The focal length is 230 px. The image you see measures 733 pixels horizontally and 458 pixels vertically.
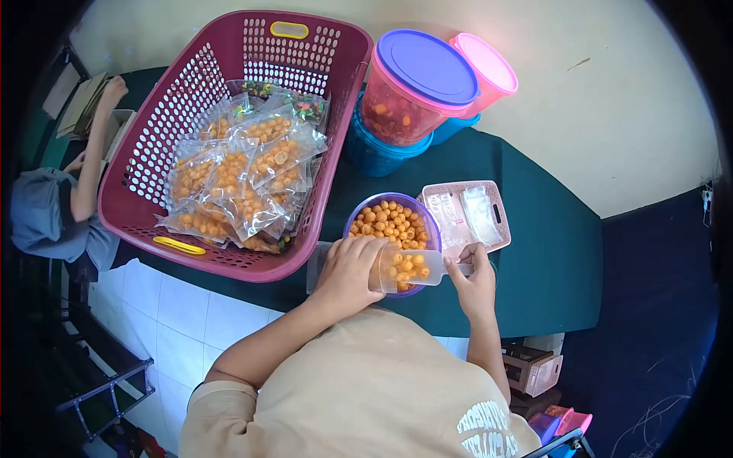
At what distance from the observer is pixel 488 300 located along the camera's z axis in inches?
12.28

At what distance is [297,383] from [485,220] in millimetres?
765

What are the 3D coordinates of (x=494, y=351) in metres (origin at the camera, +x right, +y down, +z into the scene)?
(0.203, 0.194, 0.308)

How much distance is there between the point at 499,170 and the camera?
83.3 cm

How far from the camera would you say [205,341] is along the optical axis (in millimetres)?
1084

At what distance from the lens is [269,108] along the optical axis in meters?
0.53

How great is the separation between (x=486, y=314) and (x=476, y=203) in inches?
20.80

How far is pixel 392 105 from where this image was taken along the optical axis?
0.44 m

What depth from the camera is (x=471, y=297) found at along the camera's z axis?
12.44 inches

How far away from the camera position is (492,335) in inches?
12.00

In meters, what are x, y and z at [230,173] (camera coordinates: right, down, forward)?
(-0.262, -0.110, 0.373)

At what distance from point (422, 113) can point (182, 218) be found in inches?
21.70

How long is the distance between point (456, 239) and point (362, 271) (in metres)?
0.49

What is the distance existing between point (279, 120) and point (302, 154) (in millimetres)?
109

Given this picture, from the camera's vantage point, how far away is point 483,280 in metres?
0.32

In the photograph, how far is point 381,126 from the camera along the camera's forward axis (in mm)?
454

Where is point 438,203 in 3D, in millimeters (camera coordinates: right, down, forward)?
(217, -93, 719)
